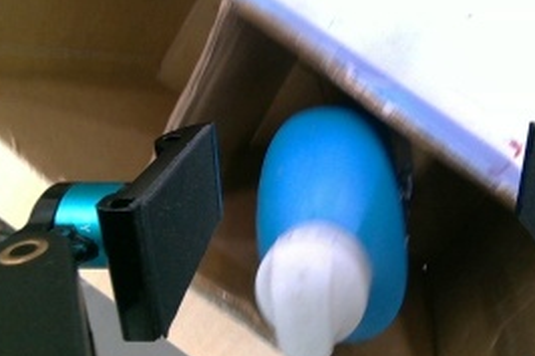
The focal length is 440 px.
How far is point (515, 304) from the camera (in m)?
0.186
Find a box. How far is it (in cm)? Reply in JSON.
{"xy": [95, 53], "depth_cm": 24.8}
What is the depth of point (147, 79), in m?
0.310
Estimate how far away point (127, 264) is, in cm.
7.0
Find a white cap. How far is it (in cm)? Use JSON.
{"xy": [312, 282], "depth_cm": 11.7}
